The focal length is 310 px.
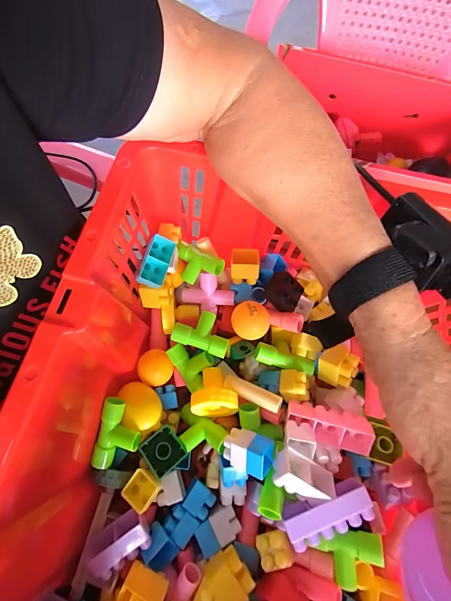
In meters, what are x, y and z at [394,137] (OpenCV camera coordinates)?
(0.305, -0.300, 0.564)

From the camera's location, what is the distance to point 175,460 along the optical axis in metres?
0.282

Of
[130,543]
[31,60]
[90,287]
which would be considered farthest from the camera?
[130,543]

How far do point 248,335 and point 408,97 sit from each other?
49.2 centimetres

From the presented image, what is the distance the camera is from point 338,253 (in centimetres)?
19.5

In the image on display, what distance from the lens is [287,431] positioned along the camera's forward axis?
28.7 cm

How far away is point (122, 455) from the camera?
0.294 metres

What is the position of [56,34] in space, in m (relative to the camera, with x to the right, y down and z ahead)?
(-0.080, -0.126, 0.129)

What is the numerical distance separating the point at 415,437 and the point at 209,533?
0.201 metres

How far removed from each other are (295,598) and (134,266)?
296mm

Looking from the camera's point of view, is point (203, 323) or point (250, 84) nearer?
point (250, 84)

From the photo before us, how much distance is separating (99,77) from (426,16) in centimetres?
66.1

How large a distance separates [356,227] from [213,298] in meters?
0.180

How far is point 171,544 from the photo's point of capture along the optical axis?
0.278 m

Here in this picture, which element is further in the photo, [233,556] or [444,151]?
[444,151]

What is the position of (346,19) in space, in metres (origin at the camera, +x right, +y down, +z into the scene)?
(0.212, -0.495, 0.519)

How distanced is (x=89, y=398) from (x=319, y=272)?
0.740 ft

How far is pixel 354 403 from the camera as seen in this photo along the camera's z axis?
0.308 m

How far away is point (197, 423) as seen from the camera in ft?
1.008

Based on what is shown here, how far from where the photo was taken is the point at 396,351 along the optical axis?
18.0cm

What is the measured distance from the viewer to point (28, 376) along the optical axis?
0.184m

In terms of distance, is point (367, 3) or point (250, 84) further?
point (367, 3)

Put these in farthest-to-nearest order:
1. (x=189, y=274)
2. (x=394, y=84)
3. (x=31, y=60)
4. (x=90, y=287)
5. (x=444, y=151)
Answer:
(x=444, y=151)
(x=394, y=84)
(x=189, y=274)
(x=90, y=287)
(x=31, y=60)
